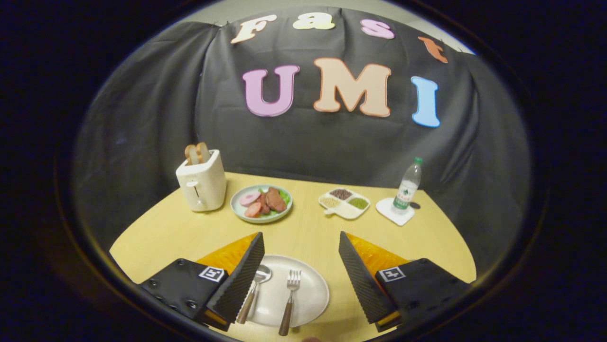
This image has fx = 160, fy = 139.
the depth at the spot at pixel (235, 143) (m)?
Depth: 0.773m.
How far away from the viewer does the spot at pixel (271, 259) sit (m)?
Maybe 0.286m.
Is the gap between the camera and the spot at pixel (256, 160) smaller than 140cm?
Yes
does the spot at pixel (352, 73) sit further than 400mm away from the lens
Yes
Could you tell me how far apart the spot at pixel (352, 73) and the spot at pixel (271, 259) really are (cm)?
About 80.8cm.
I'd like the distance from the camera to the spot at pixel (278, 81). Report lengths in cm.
It's about 60.2cm away.
